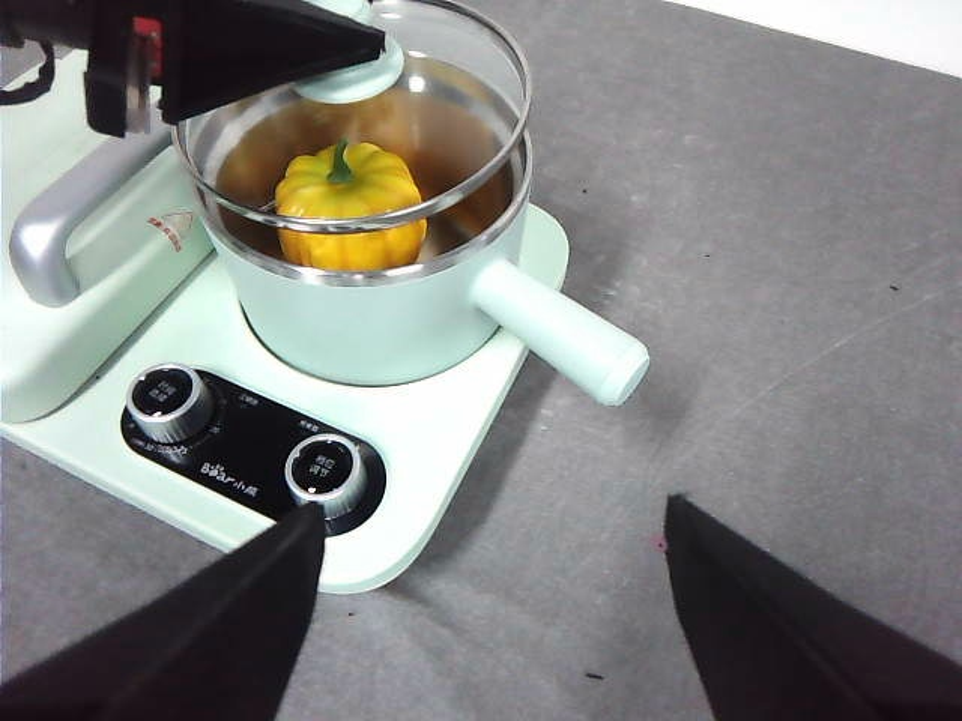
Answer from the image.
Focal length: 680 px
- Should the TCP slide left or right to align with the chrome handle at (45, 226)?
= left
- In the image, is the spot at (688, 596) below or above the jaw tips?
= below
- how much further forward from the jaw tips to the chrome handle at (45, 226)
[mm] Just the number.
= 201
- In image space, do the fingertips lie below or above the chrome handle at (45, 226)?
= below
